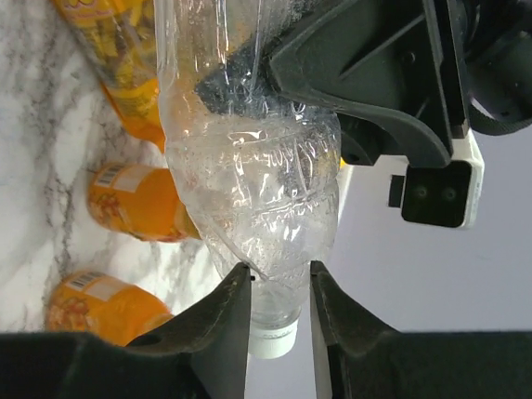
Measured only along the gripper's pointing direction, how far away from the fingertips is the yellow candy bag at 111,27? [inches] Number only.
7.2
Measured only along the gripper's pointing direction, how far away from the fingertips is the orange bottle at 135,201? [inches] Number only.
4.5
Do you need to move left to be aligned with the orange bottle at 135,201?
yes
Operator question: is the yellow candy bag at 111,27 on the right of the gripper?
no
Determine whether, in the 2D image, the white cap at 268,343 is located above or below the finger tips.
below
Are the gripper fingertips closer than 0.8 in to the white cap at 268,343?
no
